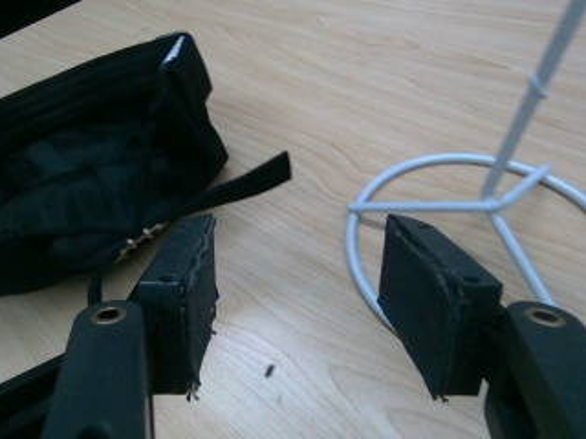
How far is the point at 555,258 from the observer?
0.206 m

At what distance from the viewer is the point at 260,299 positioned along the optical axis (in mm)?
201

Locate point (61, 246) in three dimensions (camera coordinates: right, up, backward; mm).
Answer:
(-107, -12, -176)

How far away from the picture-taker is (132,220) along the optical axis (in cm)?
21.4

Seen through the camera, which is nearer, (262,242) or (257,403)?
(257,403)

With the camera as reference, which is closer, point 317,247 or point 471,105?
point 317,247

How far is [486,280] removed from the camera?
0.074 meters

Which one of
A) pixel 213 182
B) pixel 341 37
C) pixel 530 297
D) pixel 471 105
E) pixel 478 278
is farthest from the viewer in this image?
pixel 341 37

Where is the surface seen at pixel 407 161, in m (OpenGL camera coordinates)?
(0.070, 0.036, -0.251)

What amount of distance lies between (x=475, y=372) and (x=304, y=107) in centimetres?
25.3

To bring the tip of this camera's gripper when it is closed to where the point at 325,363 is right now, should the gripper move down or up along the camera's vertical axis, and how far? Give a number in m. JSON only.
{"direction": "down", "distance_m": 0.058}

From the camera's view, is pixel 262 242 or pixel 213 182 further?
pixel 213 182

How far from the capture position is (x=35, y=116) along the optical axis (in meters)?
0.263

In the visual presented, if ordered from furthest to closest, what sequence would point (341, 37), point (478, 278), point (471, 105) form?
1. point (341, 37)
2. point (471, 105)
3. point (478, 278)

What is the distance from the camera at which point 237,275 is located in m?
0.210

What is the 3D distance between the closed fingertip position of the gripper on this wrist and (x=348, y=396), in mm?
91

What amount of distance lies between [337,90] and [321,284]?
0.173 meters

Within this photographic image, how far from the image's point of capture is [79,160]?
0.837ft

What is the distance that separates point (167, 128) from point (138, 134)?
8.1 centimetres

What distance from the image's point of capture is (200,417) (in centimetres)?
16.6

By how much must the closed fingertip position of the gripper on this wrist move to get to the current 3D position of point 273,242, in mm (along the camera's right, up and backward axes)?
(-12, -6, -110)

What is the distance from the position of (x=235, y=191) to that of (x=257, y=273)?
0.162 ft

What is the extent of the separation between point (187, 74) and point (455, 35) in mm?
257

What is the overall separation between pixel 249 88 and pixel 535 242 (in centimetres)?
22.8

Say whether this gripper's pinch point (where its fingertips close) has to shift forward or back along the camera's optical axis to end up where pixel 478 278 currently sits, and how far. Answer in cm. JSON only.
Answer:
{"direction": "back", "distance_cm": 3.8}

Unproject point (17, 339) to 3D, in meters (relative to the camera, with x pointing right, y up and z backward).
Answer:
(-0.141, -0.061, -0.193)

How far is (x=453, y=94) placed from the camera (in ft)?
0.982
